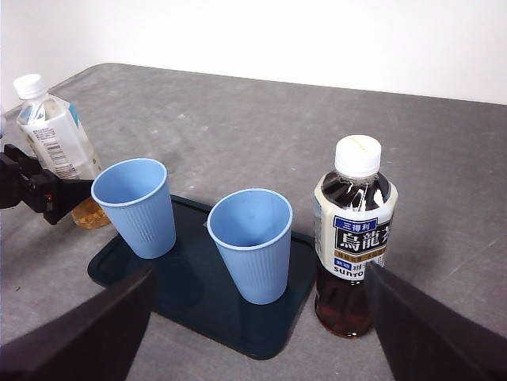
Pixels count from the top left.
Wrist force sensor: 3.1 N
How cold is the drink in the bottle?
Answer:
The photo can't tell me the drink's temperature.
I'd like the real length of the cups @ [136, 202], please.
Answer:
approx. 124mm
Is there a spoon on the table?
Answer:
No, there is no spoon in view.
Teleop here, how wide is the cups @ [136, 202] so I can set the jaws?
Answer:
approx. 77mm
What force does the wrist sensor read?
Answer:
3.1 N
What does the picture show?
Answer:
Two blue cups sit on a dark tray on a grey surface, with a bottle of dark liquid on the right and another bottle on the left by a black gripper.
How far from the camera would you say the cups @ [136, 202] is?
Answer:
approx. 377mm
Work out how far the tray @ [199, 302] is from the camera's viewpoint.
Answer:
approx. 398mm
